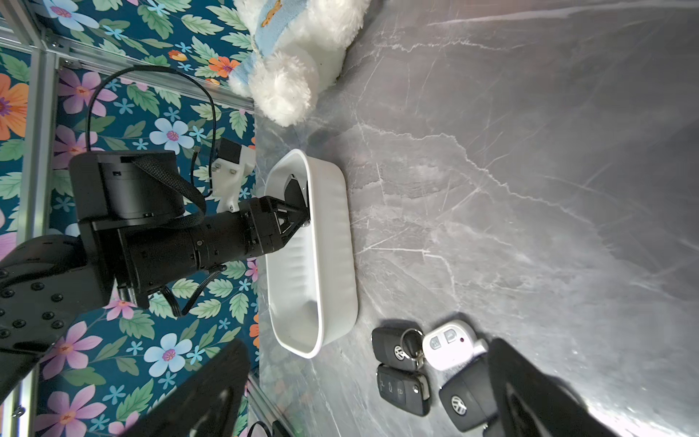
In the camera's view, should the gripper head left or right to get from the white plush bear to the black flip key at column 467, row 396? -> right
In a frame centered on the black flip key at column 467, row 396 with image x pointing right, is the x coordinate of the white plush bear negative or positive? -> negative
